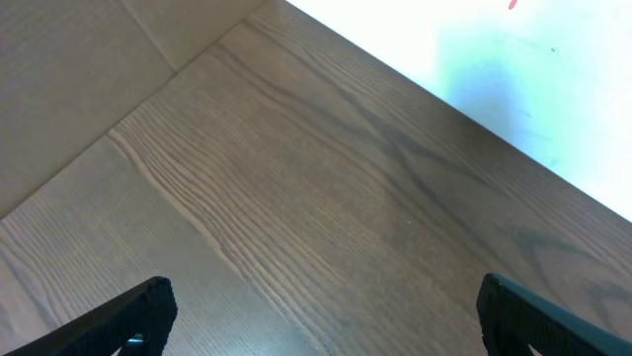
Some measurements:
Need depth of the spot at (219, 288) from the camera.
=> Depth: 381 mm.
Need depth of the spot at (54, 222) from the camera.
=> Depth: 423 mm.
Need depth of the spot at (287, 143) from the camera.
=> Depth: 445 mm.
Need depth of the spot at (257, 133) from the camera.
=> Depth: 454 mm.
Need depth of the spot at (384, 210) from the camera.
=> Depth: 403 mm.
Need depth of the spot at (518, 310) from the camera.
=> Depth: 75 mm.
